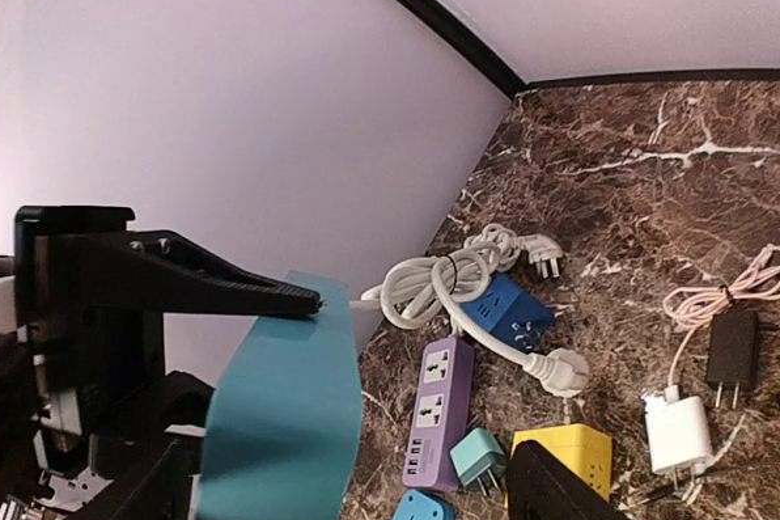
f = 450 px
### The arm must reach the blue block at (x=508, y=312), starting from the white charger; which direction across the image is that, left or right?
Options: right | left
left

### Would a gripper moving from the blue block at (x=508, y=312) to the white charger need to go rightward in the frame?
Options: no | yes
yes

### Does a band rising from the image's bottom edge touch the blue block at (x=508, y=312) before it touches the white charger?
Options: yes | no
no

